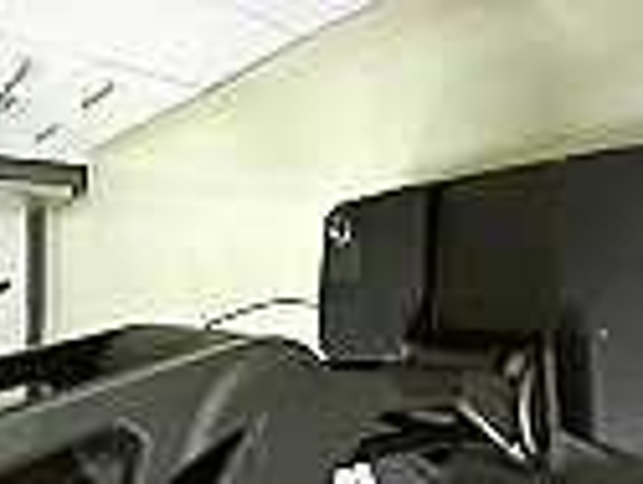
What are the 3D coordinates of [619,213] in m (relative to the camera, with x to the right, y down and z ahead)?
(0.336, -0.032, 0.512)

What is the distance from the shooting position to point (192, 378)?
0.253 meters

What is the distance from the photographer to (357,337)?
0.784 m

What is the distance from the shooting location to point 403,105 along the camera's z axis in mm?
1062

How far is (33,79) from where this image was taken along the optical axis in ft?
4.754

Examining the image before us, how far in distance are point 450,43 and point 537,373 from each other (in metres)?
0.737

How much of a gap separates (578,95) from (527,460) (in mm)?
630

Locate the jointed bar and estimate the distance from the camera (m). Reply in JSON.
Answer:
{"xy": [167, 399], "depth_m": 0.246}

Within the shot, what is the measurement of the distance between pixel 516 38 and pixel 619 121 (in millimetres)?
255

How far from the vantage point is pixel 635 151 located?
506 mm

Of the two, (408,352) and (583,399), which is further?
(408,352)

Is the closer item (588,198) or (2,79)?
(588,198)

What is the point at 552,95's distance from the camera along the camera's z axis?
0.831m

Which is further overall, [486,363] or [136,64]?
[136,64]

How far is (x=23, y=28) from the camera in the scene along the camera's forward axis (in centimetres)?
112.9

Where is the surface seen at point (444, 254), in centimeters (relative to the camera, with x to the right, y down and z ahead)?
(19.5, 2.0, 72.5)

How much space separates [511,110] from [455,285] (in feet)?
1.322

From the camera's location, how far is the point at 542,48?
84.5 centimetres
